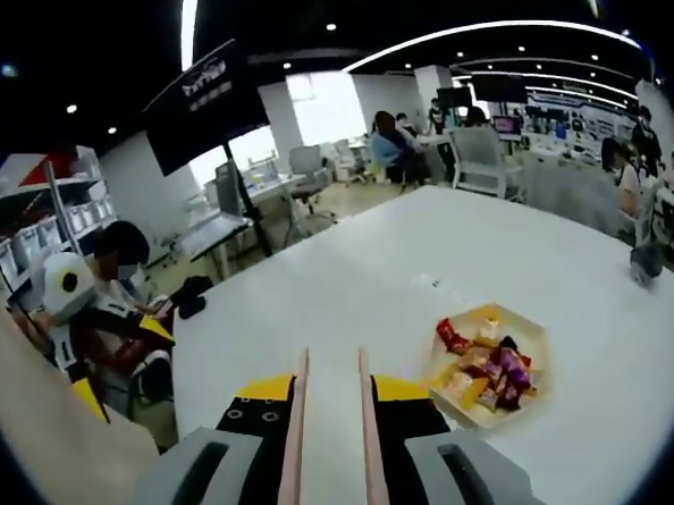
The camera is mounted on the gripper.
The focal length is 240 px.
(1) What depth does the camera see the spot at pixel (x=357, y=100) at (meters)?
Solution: ~4.85 meters
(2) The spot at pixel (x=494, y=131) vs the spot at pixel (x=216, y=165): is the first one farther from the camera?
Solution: no
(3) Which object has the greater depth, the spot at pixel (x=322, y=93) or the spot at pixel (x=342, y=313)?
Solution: the spot at pixel (x=322, y=93)
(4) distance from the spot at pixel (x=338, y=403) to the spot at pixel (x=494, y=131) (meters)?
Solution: ~1.75 meters
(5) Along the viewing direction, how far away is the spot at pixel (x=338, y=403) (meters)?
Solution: ~0.30 meters
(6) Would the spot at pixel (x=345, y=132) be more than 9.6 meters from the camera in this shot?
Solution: no
